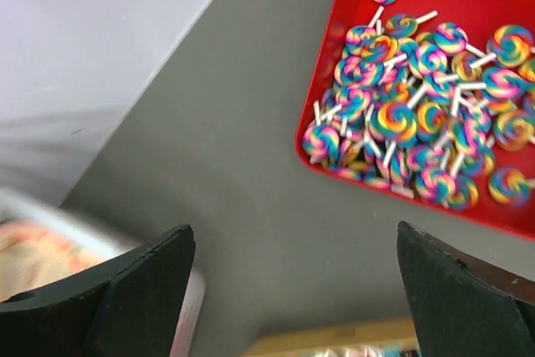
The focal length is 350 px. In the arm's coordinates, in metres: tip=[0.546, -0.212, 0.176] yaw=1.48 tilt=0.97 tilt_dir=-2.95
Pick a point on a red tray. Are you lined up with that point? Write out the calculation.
Red tray: pixel (482, 2)
Where the gripper would land, going straight down: (365, 216)
Error right in the image ≈ 0.090 m
Error up in the image ≈ 0.156 m
Image right, in the arm's axes = (cos(yaw), sin(yaw)) = (cos(1.48), sin(1.48)) = (0.091, 0.996)
Image up, in the arm's axes = (-sin(yaw), cos(yaw)) = (-0.996, 0.091)
Move = error right * image right + error up * image up = 0.090 * (0.091, 0.996) + 0.156 * (-0.996, 0.091) = (-0.147, 0.104) m
Target = tip + move = (0.546, -0.212) + (-0.147, 0.104) = (0.399, -0.108) m
Length of the move = sqrt((-0.147)^2 + 0.104^2) = 0.180 m
Lined up (within 0.02 m)? 0.180 >= 0.02, so no
